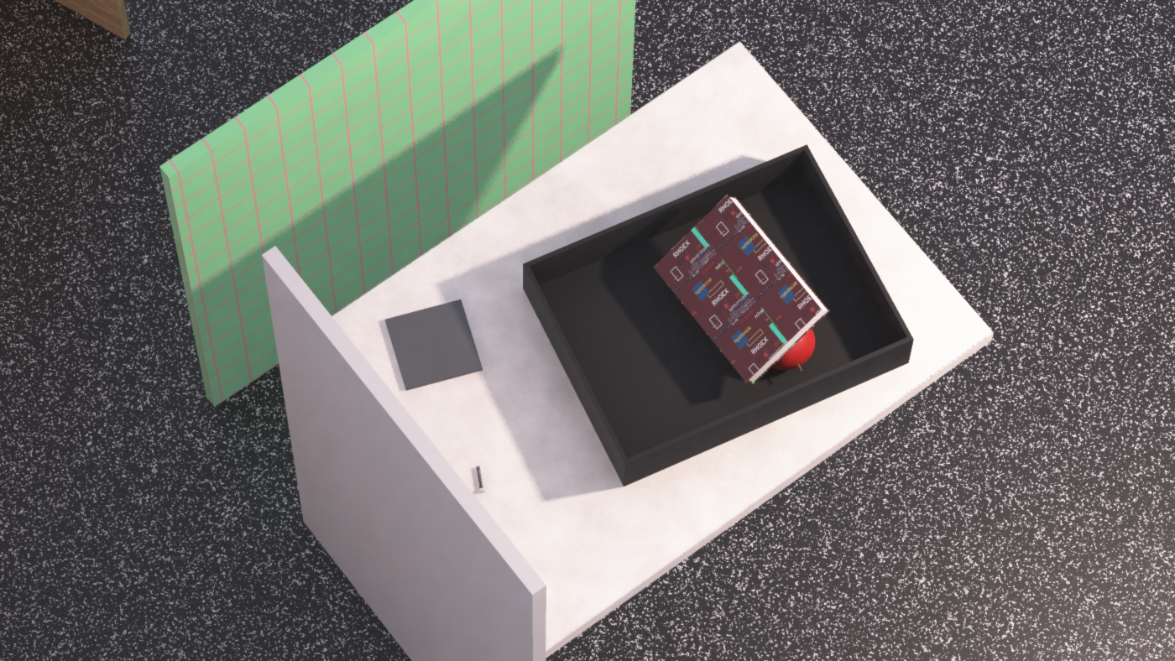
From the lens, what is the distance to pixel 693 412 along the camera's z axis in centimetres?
490.6

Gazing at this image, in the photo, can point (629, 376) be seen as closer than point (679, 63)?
Yes

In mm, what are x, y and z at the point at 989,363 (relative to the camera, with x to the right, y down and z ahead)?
(579, 48, 5626)

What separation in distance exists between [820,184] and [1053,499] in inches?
31.46

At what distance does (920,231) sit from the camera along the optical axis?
571.0 cm

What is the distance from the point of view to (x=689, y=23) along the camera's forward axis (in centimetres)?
584.5

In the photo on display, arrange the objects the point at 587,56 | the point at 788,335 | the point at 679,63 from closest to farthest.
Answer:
the point at 788,335 → the point at 587,56 → the point at 679,63

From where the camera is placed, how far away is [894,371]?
16.191 ft

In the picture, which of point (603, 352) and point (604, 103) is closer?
point (603, 352)

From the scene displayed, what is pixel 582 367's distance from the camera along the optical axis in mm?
4929

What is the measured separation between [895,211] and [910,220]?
0.026 m

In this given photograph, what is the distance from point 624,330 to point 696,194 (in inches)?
7.71

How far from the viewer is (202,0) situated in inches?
230.39

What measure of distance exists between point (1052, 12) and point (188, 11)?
129.6cm

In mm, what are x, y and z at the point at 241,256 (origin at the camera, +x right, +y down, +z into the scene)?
(-465, -100, 5233)

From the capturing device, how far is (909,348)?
4893mm

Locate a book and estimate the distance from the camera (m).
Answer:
(741,289), 4.873 m

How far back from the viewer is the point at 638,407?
4908mm
